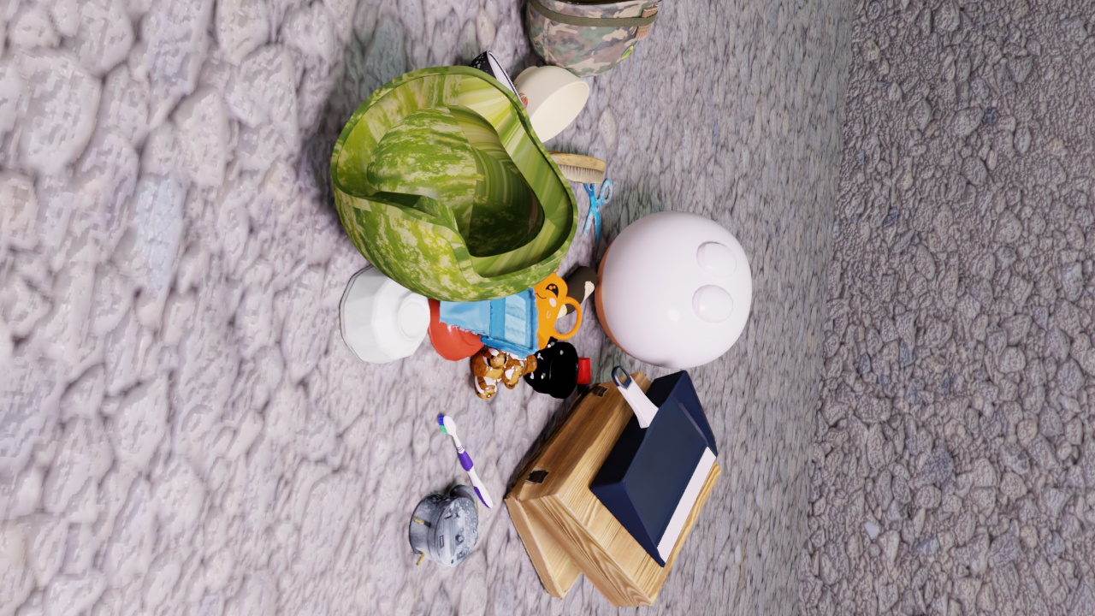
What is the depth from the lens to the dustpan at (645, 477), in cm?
115.1
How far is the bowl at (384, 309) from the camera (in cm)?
90.7
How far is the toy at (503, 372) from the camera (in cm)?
109.8
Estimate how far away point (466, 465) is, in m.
1.06
